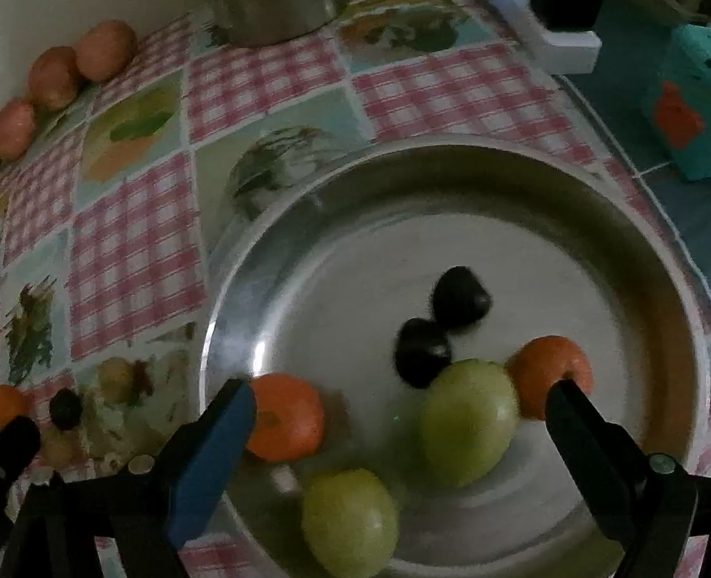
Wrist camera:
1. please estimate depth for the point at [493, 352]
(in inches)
6.9 inches
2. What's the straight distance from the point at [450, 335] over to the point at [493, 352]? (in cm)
2.3 centimetres
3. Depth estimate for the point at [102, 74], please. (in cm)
31.3 centimetres
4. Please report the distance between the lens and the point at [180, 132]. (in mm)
262 millimetres
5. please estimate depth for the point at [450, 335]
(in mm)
183 millimetres
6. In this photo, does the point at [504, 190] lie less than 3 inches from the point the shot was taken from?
no
